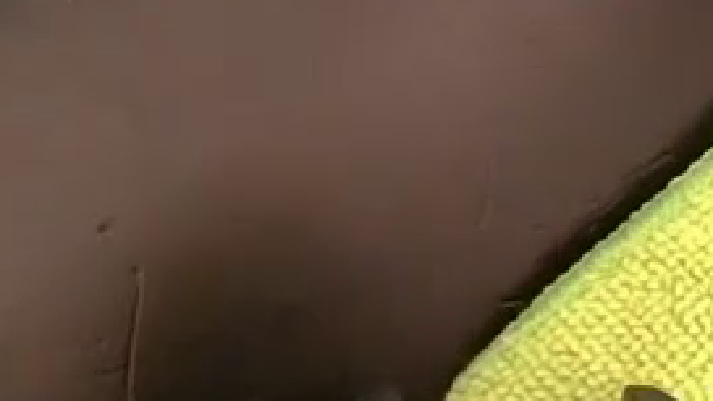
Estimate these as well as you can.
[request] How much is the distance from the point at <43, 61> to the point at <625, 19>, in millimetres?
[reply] 85mm
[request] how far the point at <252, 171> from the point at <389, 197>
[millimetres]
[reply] 19mm
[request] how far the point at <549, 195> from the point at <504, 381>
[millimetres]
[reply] 29mm
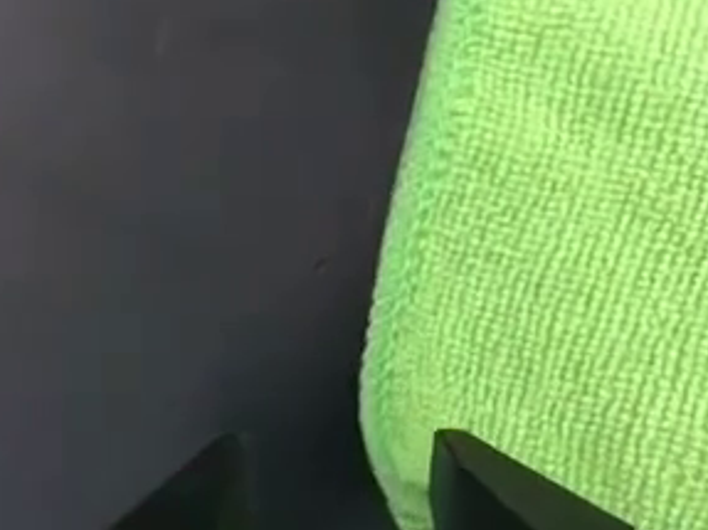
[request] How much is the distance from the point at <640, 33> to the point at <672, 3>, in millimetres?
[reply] 6mm
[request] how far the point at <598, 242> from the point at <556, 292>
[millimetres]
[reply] 10mm
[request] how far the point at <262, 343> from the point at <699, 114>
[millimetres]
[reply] 81mm
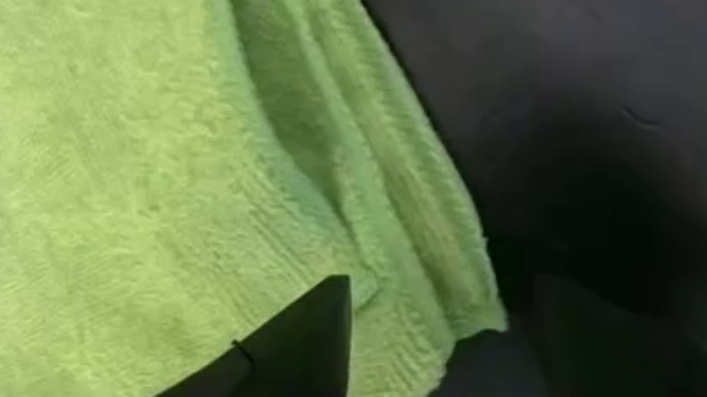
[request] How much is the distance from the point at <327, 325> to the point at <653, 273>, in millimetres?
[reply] 73mm
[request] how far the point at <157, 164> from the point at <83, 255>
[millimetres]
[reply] 34mm
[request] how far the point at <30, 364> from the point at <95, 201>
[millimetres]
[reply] 51mm
